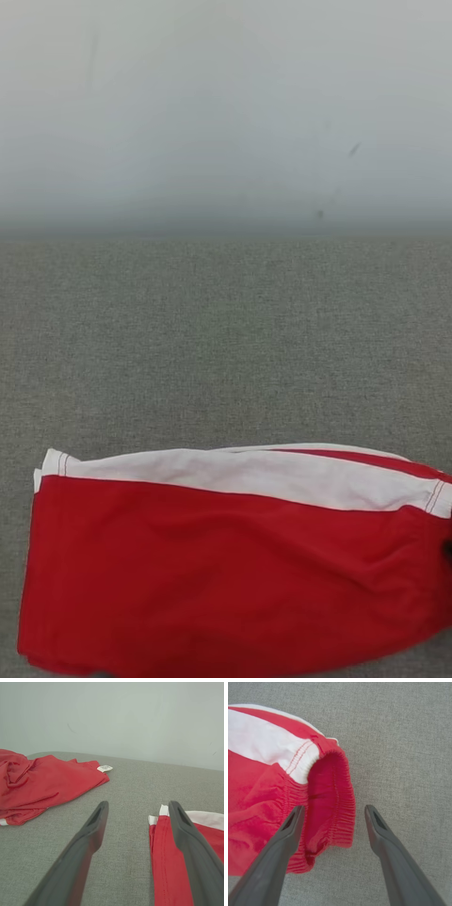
- I'm trying to figure out if the surface at (48, 745) or the white label seen at (105, 768) is closer to the camera. Which?
- the white label seen at (105, 768)
- Camera-to-surface at (161, 832) range?
- approximately 21.8cm
- Which is closest to the camera between the surface at (83, 745) and the surface at (187, 712)?
- the surface at (187, 712)
- Depth estimate for the surface at (130, 863), please.
- approximately 20.6cm
- From the camera, how far is the surface at (217, 783)?
- approximately 35.0cm
- I'm checking: the surface at (137, 804) further than 20cm from the camera?
- yes
- Tell me the distance between the surface at (161, 832) and the white label seen at (105, 768).
- approximately 20.3cm
